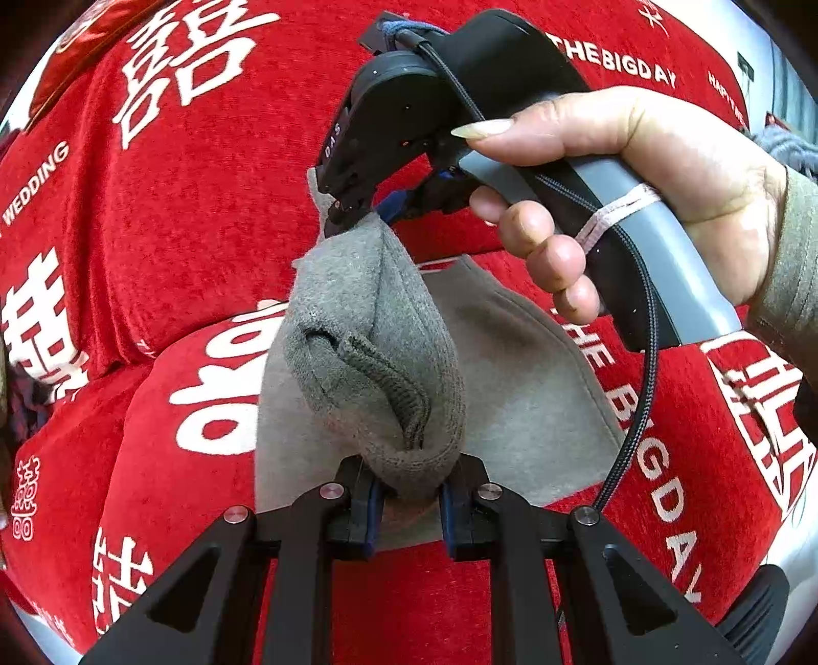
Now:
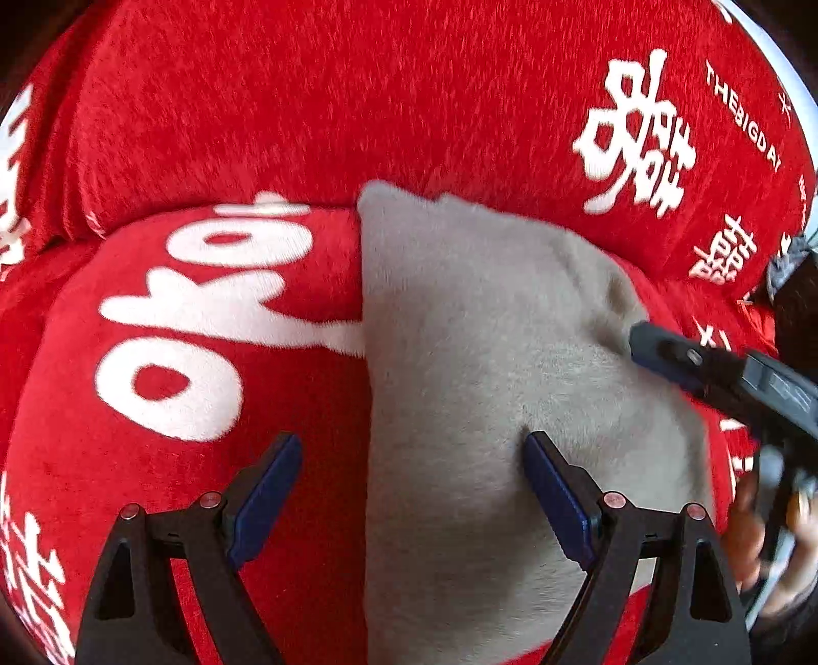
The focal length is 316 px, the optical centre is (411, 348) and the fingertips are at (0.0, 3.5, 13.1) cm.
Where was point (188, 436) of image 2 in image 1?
[241, 450]
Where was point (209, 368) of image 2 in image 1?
[249, 412]
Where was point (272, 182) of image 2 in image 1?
[263, 293]
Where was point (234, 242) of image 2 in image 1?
[251, 338]
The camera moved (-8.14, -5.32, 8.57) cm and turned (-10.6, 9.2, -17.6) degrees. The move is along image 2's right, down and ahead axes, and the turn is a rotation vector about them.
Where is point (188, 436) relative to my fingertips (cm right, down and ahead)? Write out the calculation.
In image 1: (241, 450)
Lens distortion: too large to triangulate
Depth ≈ 13.0 cm
Right of the camera ≈ -11.6 cm
Down from the camera ≈ 4.5 cm
From the fingertips = (right, down, depth) - fingertips = (-11.6, 4.5, 13.0) - (0.0, 3.5, 13.1) = (-11.6, 1.0, -0.1) cm
Between the fingers? no
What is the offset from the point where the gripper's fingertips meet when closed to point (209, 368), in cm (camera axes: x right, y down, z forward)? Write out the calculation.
In image 1: (249, 412)
Lens distortion: large, but it mostly cancels out here
Without the rotation = (249, 412) rotated by (10.6, -9.2, 17.6) degrees = (176, 292)
Shift in y = 292 - 368 = -76 px
Pixels from centre = 292 - 348 = -56 px
Depth = (focal length * move down - pixels from centre * move ahead) / shift = (316 * (-5.32) - (-56) * 8.57) / (-76) = (-1681.12 - (-479.92)) / (-76) = -1201.2 / (-76) = 15.8 cm
Right of the camera ≈ -11.8 cm
Down from the camera ≈ 1.1 cm
From the fingertips = (right, down, depth) - fingertips = (-11.8, 1.1, 15.8) - (0.0, 3.5, 13.1) = (-11.8, -2.4, 2.7) cm
Between the fingers? no
